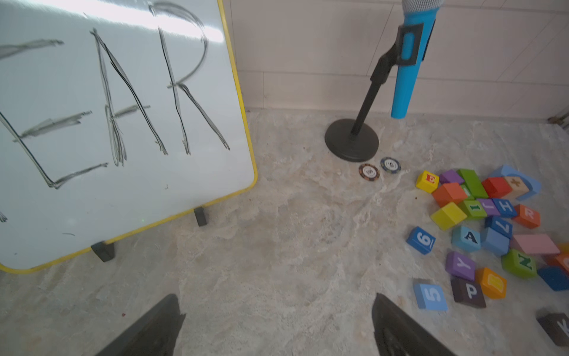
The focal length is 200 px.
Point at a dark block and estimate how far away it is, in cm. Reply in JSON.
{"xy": [467, 289], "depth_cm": 27.4}
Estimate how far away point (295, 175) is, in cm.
38.0
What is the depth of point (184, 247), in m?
0.30
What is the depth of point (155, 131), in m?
0.25
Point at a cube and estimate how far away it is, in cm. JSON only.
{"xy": [421, 240], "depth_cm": 30.8}
